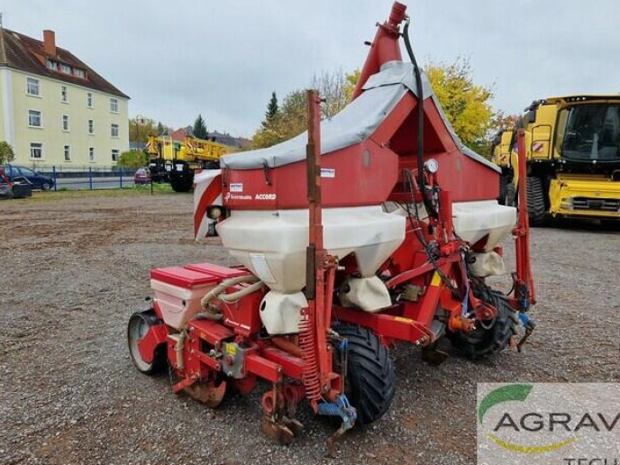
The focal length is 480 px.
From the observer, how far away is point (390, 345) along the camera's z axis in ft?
10.5

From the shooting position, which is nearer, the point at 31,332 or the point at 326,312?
the point at 326,312

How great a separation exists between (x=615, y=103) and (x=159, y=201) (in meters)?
16.3

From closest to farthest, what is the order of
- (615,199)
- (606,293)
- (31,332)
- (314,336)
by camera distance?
(314,336) → (31,332) → (606,293) → (615,199)

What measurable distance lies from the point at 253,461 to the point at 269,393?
0.36m

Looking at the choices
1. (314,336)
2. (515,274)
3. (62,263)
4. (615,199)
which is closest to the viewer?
(314,336)

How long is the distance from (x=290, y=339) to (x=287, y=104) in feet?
101

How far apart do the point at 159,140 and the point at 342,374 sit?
23873mm

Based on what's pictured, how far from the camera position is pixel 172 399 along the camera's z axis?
10.8ft

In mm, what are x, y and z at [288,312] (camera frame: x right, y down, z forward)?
(-110, 420, 2523)

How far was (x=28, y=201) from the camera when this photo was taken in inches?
754

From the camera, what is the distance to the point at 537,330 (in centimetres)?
469

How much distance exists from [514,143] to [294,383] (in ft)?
9.27

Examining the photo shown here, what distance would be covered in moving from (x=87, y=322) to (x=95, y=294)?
117cm

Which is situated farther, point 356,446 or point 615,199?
point 615,199

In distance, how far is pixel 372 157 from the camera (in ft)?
9.20

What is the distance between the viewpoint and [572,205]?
11.4m

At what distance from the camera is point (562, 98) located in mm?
11402

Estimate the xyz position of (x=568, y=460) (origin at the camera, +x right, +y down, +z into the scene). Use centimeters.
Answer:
(143, 126, 260)

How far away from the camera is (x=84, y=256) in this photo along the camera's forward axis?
27.7 ft

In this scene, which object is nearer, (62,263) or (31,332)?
(31,332)

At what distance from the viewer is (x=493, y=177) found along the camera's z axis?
3.90 m

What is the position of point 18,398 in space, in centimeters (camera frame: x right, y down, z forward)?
(-201, 115, 336)
